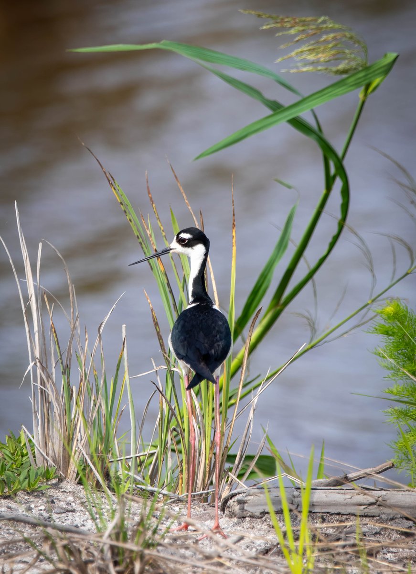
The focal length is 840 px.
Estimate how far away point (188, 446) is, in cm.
110.7
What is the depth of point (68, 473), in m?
1.058
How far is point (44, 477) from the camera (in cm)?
104.2
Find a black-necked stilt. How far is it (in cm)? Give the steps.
Location: (199, 344)
Opposite edges: (190, 227), (215, 530)
Size in the image = √((215 - 190)² + (530 - 227)²) = 304 px
True size ≈ 36.4 cm
Depth = focal length · true size / size in the image = 840 · 36.4 / 304 = 100.6 cm
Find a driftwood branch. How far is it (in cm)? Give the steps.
Location: (353, 476)
Opposite edges: (312, 485), (393, 465)
Size in the image = √((393 - 312)² + (485 - 465)²) = 83 px
True size ≈ 9.8 cm
Depth = focal length · true size / size in the image = 840 · 9.8 / 83 = 99.2 cm
